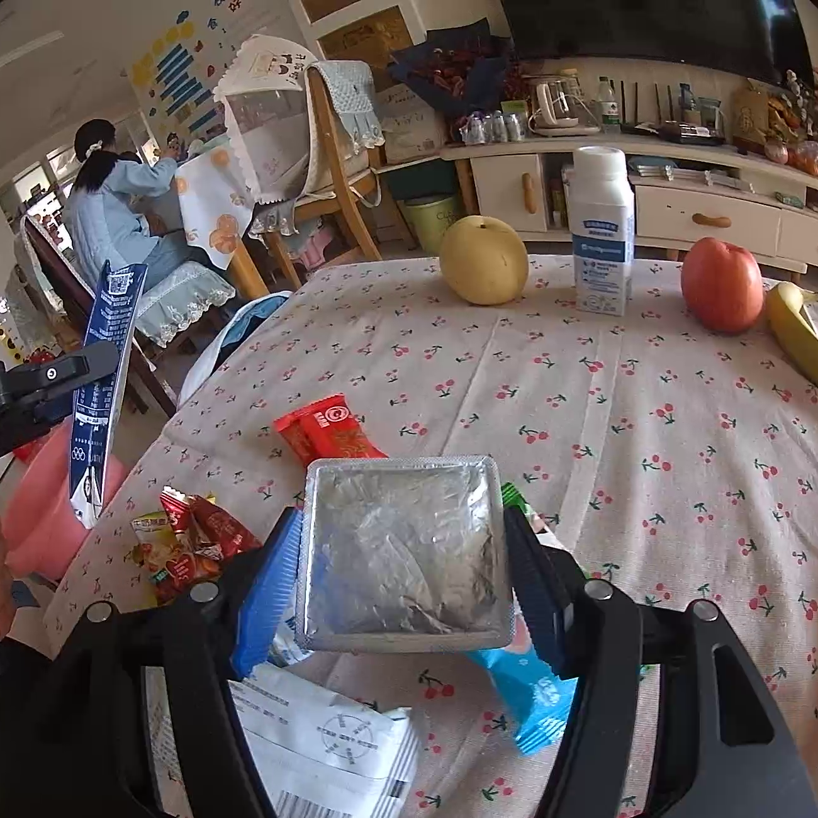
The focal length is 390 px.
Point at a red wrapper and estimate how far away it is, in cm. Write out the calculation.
Location: (328, 433)
Opposite edges: (299, 461), (357, 420)
Apparent span = √((357 - 299)² + (461 - 420)²) = 71 px
Actual span ≈ 4.8 cm
Depth = focal length · actual span / apparent span = 390 · 4.8 / 71 = 26.4 cm
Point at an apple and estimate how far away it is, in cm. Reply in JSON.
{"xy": [722, 283], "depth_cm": 20.3}
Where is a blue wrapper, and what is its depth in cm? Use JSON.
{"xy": [537, 699], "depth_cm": 10.8}
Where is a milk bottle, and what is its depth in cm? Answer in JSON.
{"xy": [603, 232], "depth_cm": 23.4}
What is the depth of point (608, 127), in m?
0.934
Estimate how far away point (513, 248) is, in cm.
29.4
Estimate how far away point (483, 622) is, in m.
0.091
